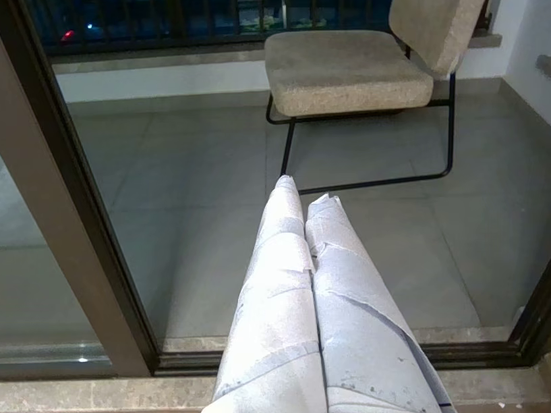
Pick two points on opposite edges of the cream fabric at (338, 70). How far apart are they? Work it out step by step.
Real span ≈ 52.0 cm
Opposite edges: (267, 76), (414, 65)
Apparent span = √((414 - 267)² + (76 - 65)²) = 147 px
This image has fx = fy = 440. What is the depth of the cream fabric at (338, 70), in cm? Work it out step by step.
Distance from the camera = focal length × real span / apparent span = 440 × 52.0 / 147 = 155.6 cm
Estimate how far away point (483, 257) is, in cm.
140.1
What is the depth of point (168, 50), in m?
2.137
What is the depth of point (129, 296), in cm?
98.7
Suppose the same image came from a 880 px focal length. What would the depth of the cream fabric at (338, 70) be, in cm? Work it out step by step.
Distance from the camera = focal length × real span / apparent span = 880 × 52.0 / 147 = 311.3 cm
